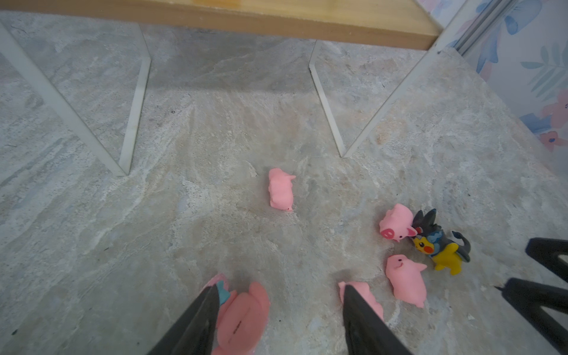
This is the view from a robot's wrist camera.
- Determine if the end effector, advanced 4.5 cm along its pointing direction, would still be short of the black-and-yellow creature located at x=439, y=245. Return a boolean.
- True
- Is the black-and-yellow creature located at x=439, y=245 sitting left or right of the fingertips?
- Right
